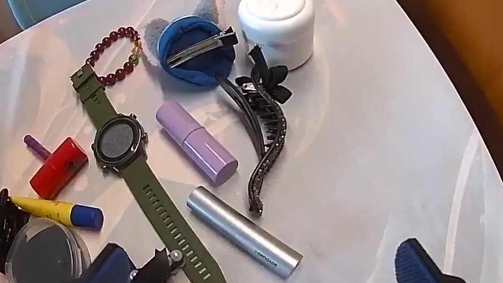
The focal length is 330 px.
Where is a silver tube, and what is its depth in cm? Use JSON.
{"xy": [243, 232], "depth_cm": 20.5}
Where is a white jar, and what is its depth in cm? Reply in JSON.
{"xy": [278, 25], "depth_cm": 22.4}
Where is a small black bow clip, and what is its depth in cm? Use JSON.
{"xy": [149, 280], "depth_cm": 18.5}
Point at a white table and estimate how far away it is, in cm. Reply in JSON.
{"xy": [396, 170], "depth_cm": 23.0}
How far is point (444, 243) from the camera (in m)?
0.203
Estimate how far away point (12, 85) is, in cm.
31.0
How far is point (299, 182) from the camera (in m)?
0.233
